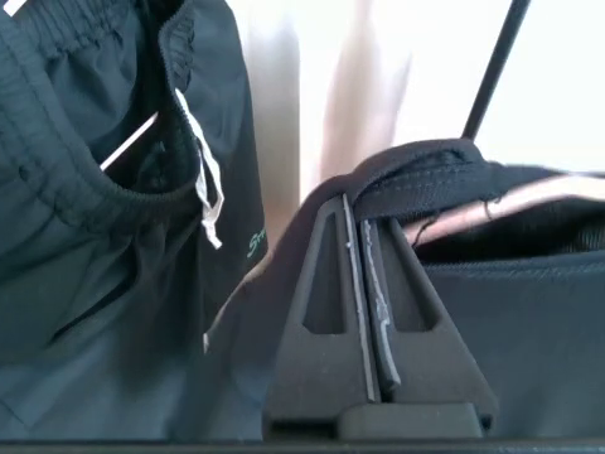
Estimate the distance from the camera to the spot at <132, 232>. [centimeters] ~28.3 cm.
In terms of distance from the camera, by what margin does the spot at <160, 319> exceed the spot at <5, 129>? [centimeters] ~19.7 cm.
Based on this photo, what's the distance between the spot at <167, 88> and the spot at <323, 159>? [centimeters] ~41.2 cm.
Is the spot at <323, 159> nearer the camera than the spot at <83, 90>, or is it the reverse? The spot at <83, 90>.
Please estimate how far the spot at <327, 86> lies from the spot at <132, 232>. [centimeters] ~44.3 cm.
